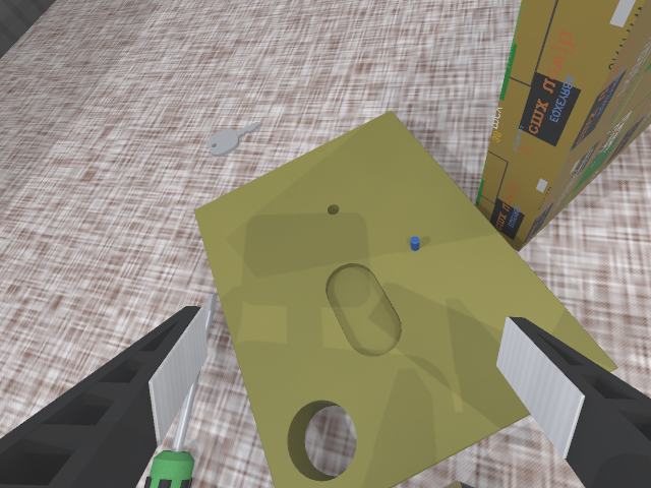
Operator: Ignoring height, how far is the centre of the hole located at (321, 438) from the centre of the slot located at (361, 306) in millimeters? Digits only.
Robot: 56
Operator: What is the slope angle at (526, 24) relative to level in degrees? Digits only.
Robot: 90
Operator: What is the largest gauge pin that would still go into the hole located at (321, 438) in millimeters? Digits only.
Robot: 28
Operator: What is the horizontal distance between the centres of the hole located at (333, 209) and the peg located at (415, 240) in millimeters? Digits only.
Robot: 48
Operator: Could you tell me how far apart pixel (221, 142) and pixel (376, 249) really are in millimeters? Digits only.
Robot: 164
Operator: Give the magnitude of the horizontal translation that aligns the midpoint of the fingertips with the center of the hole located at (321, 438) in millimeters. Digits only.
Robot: 34
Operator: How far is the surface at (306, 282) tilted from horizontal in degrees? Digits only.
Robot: 0
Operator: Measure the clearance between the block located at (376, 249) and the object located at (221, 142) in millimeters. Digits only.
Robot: 62
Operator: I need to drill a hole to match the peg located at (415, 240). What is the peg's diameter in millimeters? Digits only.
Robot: 4
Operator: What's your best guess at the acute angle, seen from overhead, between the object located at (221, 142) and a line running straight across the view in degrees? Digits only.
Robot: 24
